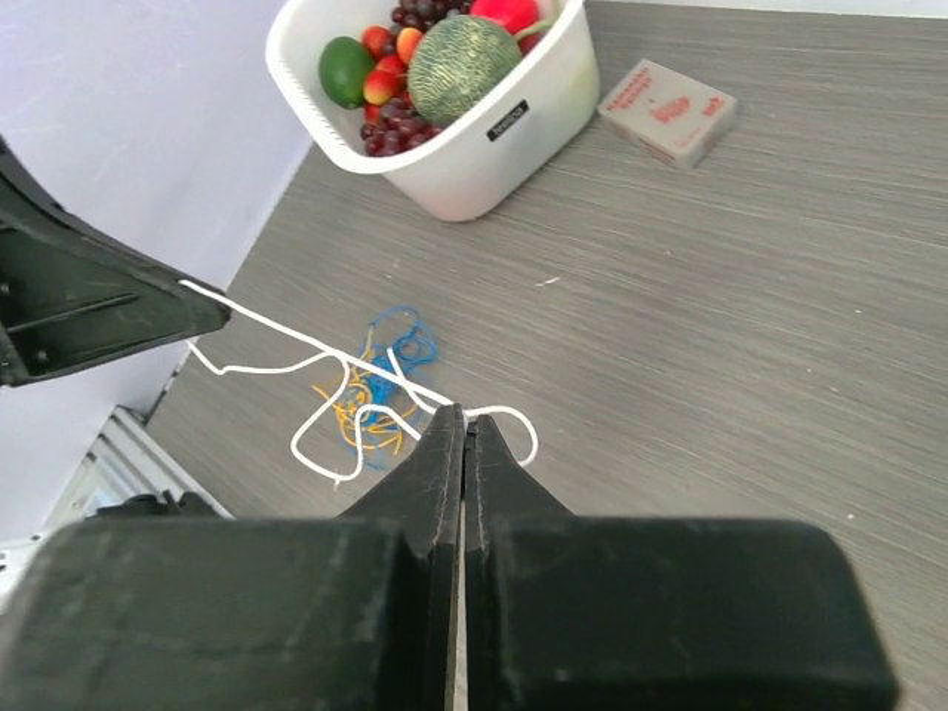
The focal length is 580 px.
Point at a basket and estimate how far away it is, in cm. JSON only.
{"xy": [459, 174], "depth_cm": 53.1}
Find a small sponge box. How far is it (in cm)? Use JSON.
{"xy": [659, 110], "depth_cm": 53.4}
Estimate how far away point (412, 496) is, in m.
0.089
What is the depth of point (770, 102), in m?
0.518
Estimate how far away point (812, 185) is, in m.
0.478
